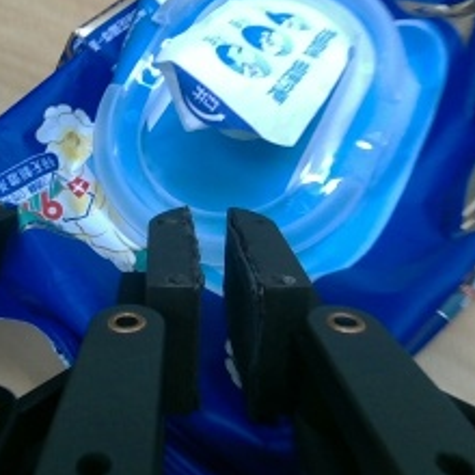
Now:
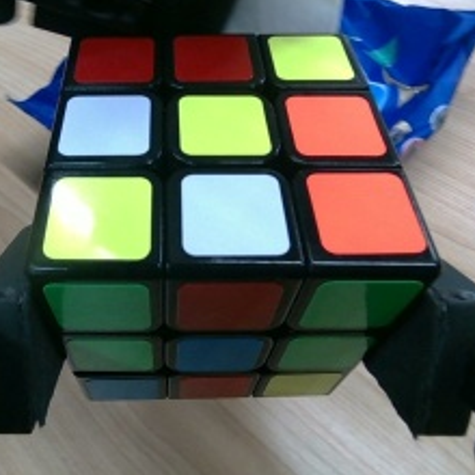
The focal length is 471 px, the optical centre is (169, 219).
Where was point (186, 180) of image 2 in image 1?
out of view
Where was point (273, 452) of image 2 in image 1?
out of view
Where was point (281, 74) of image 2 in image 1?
out of view
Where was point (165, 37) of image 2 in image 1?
moved
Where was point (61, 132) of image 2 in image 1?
moved
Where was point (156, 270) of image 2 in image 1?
moved
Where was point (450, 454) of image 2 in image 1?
out of view
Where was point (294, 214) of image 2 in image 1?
moved
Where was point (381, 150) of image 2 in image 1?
moved
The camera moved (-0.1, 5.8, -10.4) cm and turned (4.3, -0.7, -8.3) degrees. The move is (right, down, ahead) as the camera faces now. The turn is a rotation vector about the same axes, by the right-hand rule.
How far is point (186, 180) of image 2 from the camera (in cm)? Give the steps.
Same point in image 1: out of view, so can't triangulate
Depth by eye ≈ 6.4 cm
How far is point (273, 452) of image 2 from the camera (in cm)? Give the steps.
Same point in image 1: out of view, so can't triangulate
Depth by eye ≈ 14.3 cm
